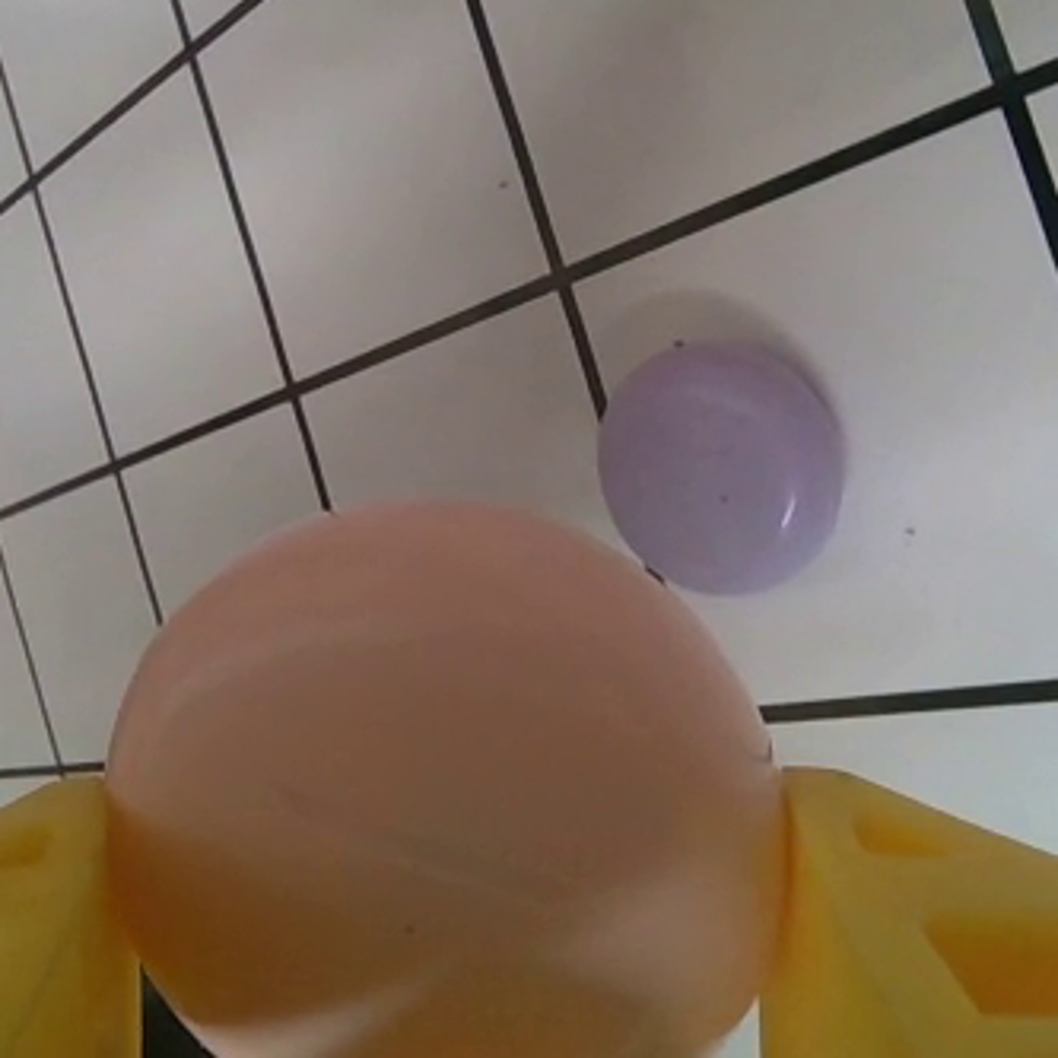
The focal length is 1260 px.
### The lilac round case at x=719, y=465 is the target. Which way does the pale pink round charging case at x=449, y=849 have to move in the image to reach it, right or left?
right

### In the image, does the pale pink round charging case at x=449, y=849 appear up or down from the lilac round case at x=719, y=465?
down

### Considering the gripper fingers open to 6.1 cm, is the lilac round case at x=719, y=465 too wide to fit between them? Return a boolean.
false

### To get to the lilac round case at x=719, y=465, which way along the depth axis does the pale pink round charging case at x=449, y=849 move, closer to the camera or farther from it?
farther

